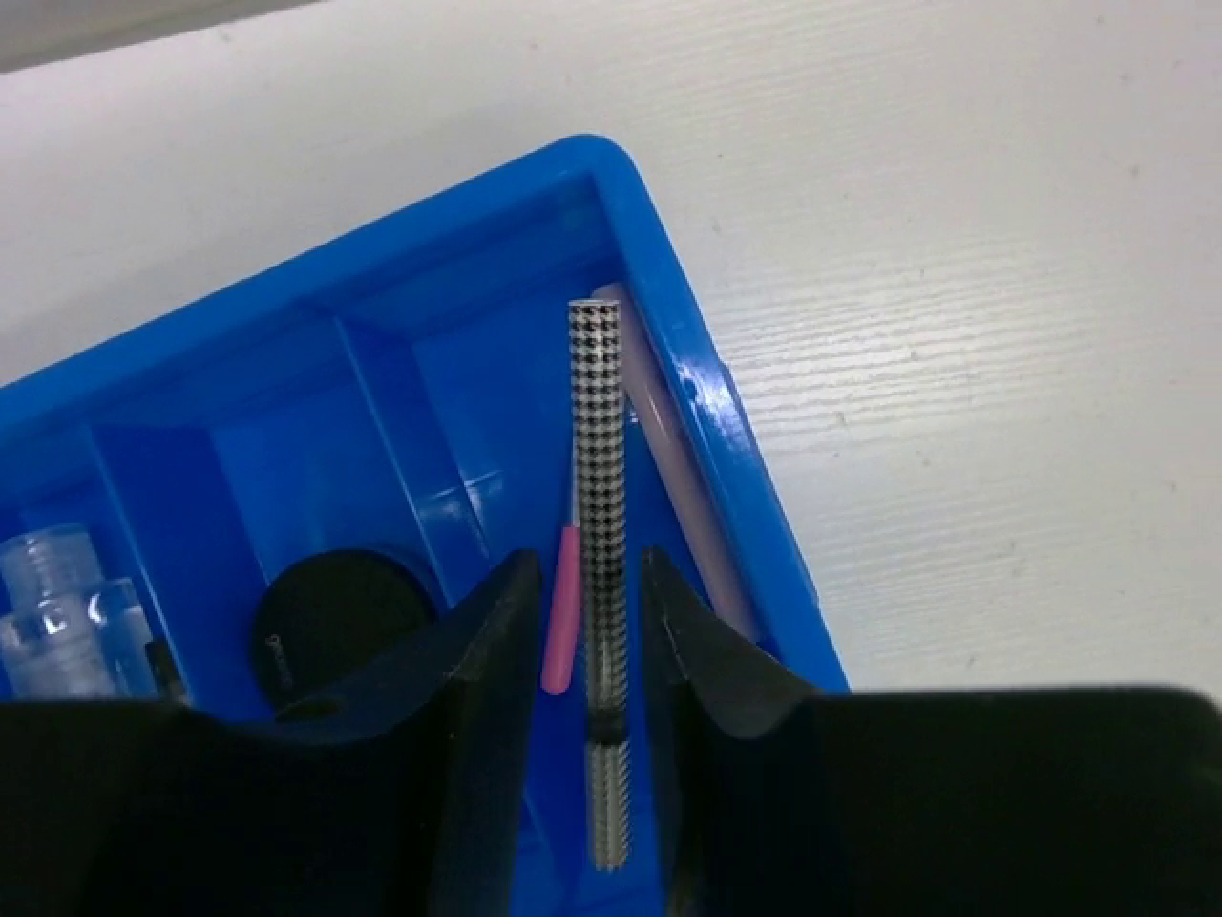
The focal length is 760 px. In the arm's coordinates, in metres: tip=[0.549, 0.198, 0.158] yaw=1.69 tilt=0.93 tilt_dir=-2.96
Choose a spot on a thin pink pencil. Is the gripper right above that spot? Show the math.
Thin pink pencil: at (558, 631)
Where the gripper would land: (588, 561)
Error right in the image ≈ -0.025 m
Error up in the image ≈ -0.031 m
Image right, in the arm's axes = (cos(yaw), sin(yaw)) = (cos(1.69), sin(1.69)) = (-0.119, 0.993)
Image up, in the arm's axes = (-sin(yaw), cos(yaw)) = (-0.993, -0.119)
Move = error right × image right + error up × image up = -0.025 × (-0.119, 0.993) + (-0.031) × (-0.993, -0.119) = (0.034, -0.021) m
Target = tip + move = (0.549, 0.198) + (0.034, -0.021) = (0.583, 0.177) m
Length of the move = √(0.034² + (-0.021)²) = 0.040 m
Lined up (within 0.02 m)? 0.040 ≥ 0.02, so no
